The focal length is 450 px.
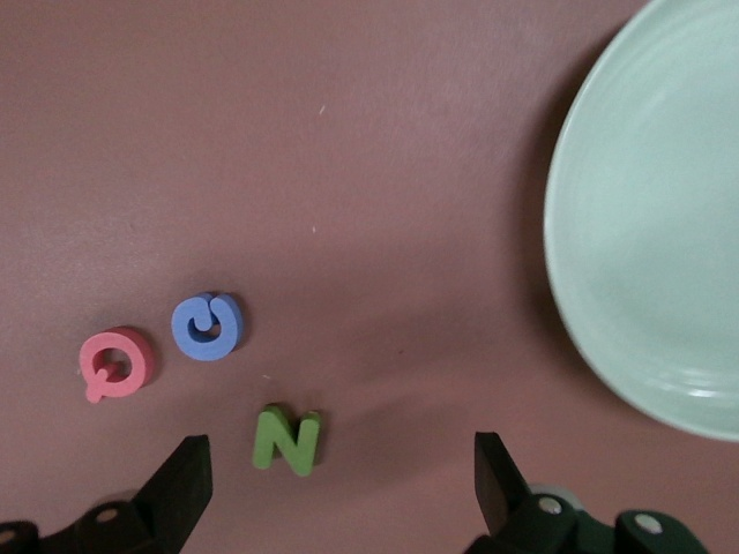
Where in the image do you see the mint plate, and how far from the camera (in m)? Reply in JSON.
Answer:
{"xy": [647, 231], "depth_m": 0.198}

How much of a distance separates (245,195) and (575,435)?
0.646 ft

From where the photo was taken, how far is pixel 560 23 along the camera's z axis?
18.7cm

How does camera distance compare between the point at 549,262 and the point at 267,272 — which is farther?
the point at 267,272

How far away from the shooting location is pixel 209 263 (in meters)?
0.209

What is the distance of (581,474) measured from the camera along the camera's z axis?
224 millimetres

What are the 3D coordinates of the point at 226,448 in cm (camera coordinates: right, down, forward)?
(-7.4, 8.6, 22.6)

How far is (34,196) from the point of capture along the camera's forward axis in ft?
0.673

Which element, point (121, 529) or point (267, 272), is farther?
point (267, 272)

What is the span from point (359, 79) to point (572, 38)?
0.301 feet

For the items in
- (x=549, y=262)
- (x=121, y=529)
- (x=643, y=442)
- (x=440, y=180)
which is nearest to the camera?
(x=121, y=529)

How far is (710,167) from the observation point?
7.61 inches

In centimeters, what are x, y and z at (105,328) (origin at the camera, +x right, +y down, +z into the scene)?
(-13.0, 2.4, 21.6)

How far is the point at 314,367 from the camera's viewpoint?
217mm

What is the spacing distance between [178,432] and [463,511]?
0.497 feet

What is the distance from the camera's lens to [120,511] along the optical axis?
104 mm

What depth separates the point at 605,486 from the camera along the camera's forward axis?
0.224m

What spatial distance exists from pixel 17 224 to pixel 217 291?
98 mm
